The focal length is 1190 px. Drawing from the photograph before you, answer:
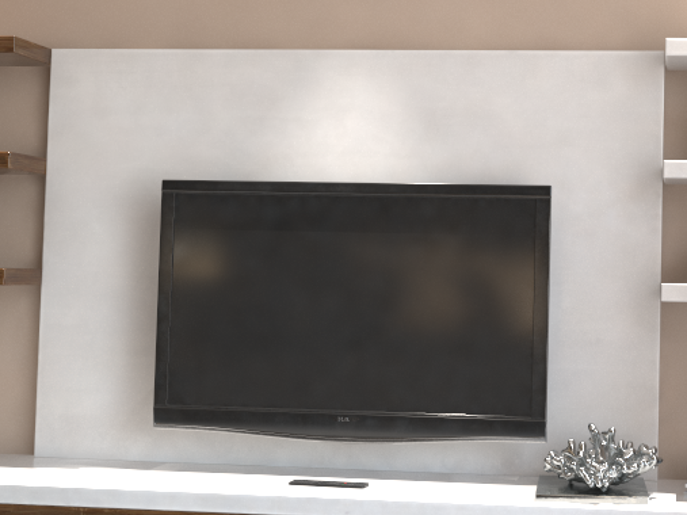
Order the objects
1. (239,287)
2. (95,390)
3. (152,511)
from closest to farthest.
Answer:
(152,511) → (239,287) → (95,390)

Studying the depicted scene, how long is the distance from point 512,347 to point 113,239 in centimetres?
125

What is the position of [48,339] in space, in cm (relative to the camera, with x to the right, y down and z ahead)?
(-85, 24, 373)

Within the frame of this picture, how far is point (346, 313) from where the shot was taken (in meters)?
3.33

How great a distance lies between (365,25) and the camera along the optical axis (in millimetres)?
3522

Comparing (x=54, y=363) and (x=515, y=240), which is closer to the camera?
(x=515, y=240)

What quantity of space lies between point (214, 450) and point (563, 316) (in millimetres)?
1079

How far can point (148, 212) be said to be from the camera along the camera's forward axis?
12.0 feet

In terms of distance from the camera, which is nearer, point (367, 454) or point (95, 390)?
point (367, 454)

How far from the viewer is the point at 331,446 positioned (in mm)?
3484

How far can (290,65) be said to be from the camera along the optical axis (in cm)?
354

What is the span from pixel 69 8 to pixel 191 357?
1.14 m

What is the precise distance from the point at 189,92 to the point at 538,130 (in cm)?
104

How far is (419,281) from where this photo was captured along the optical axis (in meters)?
3.28

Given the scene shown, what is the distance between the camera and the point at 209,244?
3448 millimetres

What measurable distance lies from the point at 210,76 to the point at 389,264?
2.65 ft

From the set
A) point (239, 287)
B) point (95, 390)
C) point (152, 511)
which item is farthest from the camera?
point (95, 390)

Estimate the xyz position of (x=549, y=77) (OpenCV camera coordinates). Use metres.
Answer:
(0.58, -0.51, 3.32)

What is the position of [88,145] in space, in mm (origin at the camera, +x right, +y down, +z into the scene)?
(-734, -332, 3704)

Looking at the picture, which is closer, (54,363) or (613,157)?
(613,157)

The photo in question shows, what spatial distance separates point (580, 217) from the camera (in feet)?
10.8

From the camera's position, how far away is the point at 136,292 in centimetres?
366

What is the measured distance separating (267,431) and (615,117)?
1.30 meters
